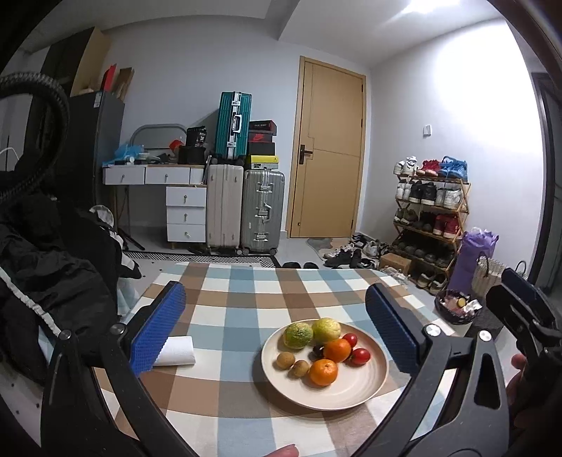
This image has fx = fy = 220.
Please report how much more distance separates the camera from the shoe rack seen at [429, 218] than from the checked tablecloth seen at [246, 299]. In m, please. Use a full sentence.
The shoe rack seen at [429, 218] is farther from the camera than the checked tablecloth seen at [246, 299] by 1.02 metres.
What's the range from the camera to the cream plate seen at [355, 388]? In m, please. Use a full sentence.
From the viewpoint of this photo, the cream plate seen at [355, 388] is 0.23 metres away.
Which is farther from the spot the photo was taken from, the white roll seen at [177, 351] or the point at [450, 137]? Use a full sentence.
Of the pair the white roll seen at [177, 351] and the point at [450, 137], the one farther out is the point at [450, 137].
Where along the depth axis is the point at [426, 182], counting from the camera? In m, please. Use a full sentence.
From the viewpoint of this photo, the point at [426, 182] is 1.51 metres away.
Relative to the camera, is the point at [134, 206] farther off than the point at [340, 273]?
yes
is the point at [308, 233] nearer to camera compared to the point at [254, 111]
no
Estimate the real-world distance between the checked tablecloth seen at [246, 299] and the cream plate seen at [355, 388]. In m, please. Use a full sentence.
The 3D distance between the checked tablecloth seen at [246, 299] and the cream plate seen at [355, 388] comes to 0.31 metres.
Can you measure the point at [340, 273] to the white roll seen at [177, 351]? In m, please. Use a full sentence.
The distance separating the point at [340, 273] and the white roll seen at [177, 351] is roughly 0.53 metres.
